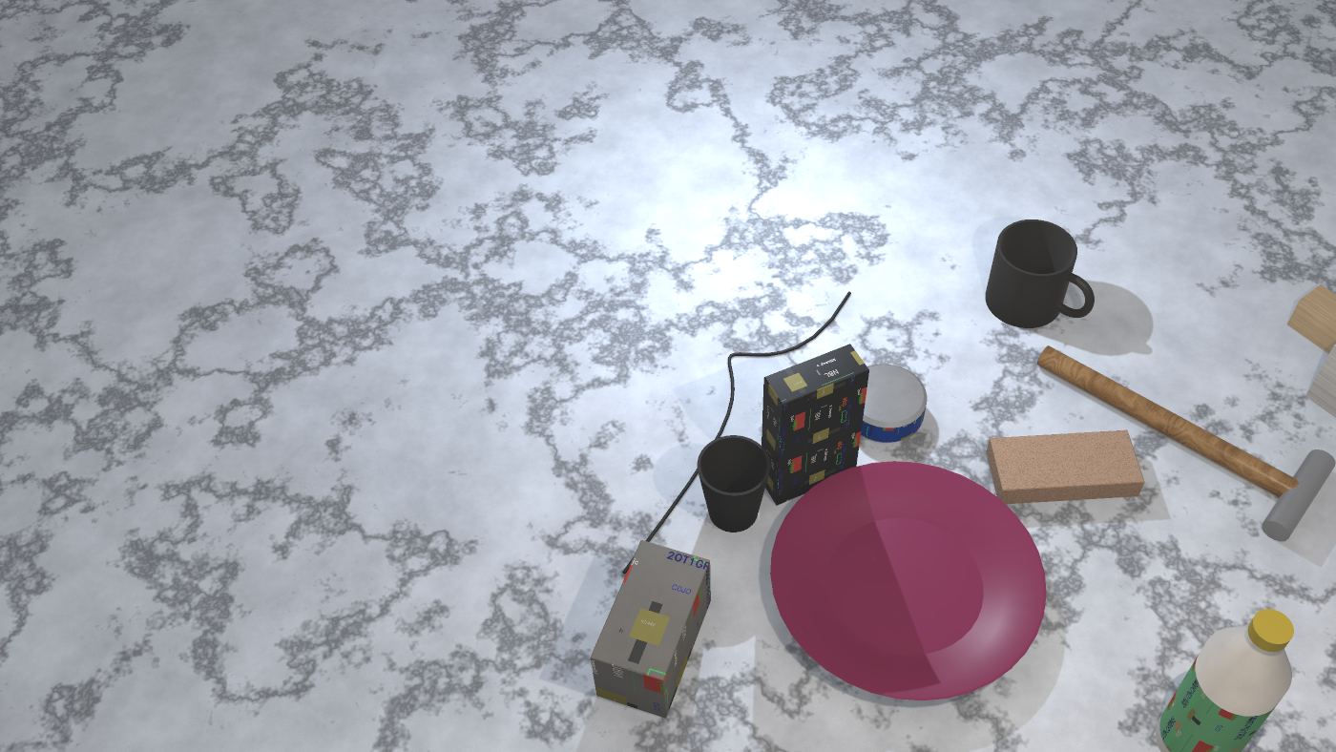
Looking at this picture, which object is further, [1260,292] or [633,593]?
[1260,292]

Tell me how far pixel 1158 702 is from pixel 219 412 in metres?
1.006

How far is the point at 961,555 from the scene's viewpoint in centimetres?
129.6

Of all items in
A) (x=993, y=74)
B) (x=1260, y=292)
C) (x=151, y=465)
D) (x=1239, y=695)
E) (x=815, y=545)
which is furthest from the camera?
(x=993, y=74)

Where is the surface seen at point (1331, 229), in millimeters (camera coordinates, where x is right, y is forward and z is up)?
(788, 1560, 174)

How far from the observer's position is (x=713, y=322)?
4.931 ft

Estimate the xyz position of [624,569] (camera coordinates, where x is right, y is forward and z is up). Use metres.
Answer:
(-0.043, 1.300, -0.191)

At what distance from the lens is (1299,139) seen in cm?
165.9

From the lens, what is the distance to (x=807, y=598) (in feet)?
4.148

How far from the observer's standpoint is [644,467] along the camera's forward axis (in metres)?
1.380

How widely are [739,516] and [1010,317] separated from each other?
416 mm

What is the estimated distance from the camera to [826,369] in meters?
1.234

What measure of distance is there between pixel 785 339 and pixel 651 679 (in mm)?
477

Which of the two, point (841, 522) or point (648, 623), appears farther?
point (841, 522)

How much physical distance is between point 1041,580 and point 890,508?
164 millimetres

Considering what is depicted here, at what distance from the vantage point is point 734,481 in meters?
1.342

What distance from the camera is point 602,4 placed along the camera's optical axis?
6.190 feet
